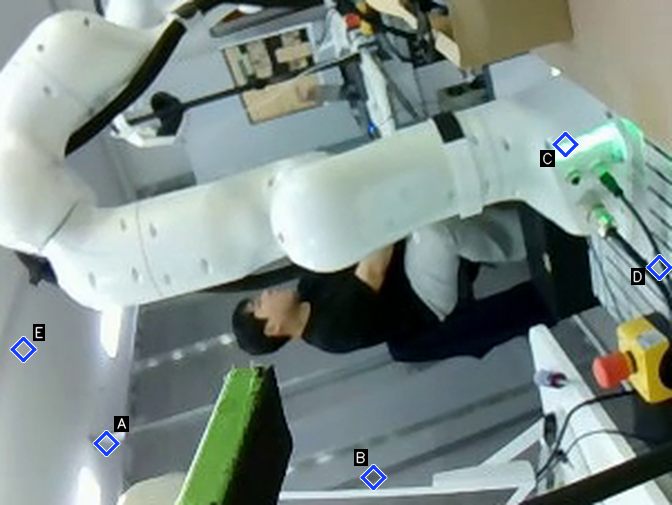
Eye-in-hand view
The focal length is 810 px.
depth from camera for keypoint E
12ft.
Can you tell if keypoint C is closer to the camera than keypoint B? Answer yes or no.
Yes.
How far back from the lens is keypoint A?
13ft.
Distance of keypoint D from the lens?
3ft.
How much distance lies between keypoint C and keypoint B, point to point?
12ft.
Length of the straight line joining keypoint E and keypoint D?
11ft.
